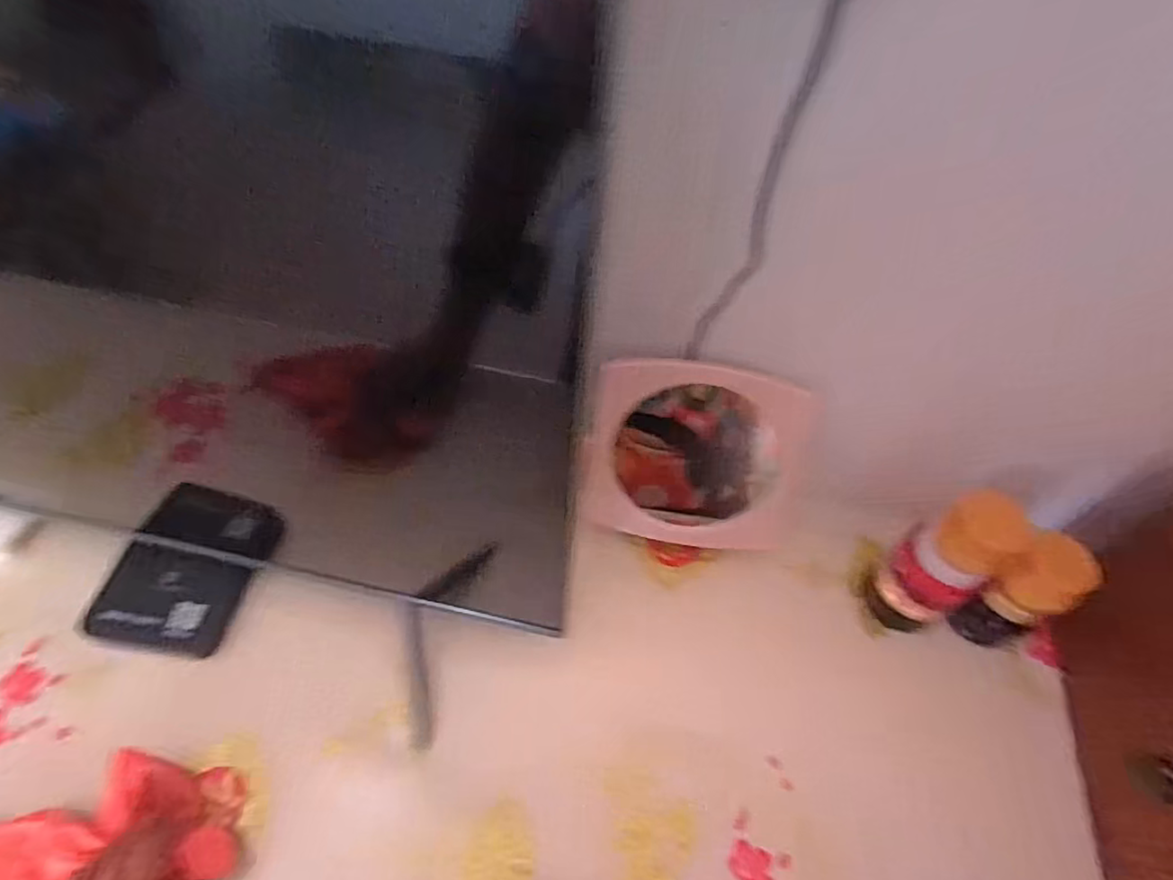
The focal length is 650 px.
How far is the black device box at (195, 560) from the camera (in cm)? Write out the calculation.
Endpoints: (232, 493), (138, 649)
Actual size ≈ 15.7 cm
Size in the image = √((232 - 138)² + (649 - 493)²) = 182 px
Distance = focal length × actual size / size in the image = 650 × 15.7 / 182 = 56.1 cm
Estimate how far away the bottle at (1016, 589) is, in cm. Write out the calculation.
Endpoints: (974, 644), (1084, 544)
Actual size ≈ 12.5 cm
Size in the image = √((1084 - 974)² + (644 - 544)²) = 149 px
Distance = focal length × actual size / size in the image = 650 × 12.5 / 149 = 54.5 cm
